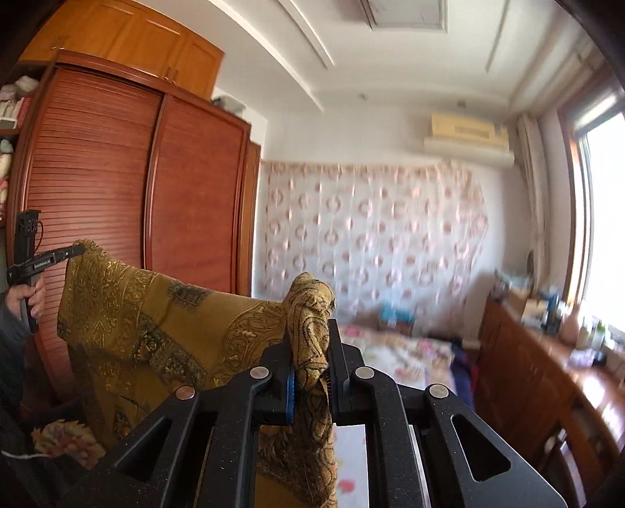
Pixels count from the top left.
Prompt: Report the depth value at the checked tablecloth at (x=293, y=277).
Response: no checked tablecloth in this image

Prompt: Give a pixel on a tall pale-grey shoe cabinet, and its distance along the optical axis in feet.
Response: tall pale-grey shoe cabinet not found

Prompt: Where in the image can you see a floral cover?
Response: (x=394, y=352)

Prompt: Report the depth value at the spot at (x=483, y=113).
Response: approx. 4.9 ft

